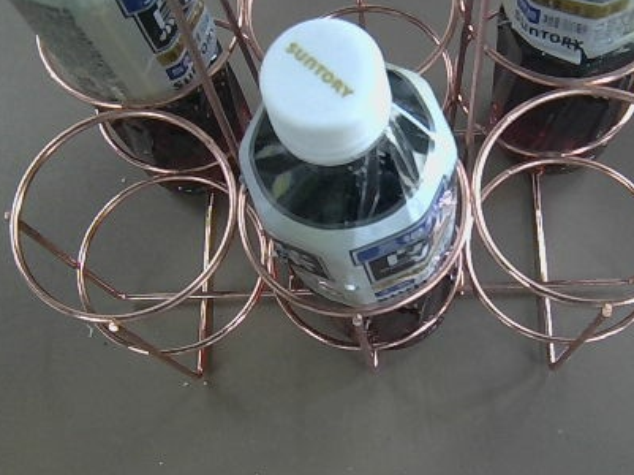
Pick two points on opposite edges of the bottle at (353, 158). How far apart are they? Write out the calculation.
Physical size ≈ 5.9 cm
Endpoints: (254, 208), (441, 115)
Apparent size = √((441 - 254)² + (208 - 115)²) = 209 px
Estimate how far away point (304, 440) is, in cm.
36.5
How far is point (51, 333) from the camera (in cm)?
38.9
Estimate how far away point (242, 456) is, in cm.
36.4
